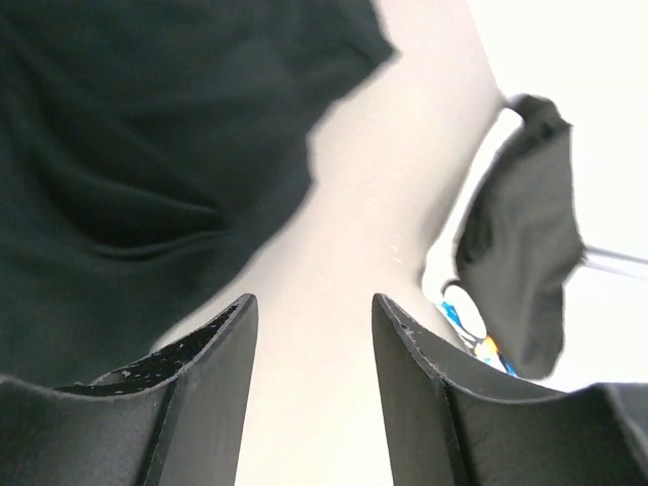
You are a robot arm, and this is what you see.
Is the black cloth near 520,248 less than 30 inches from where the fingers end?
yes
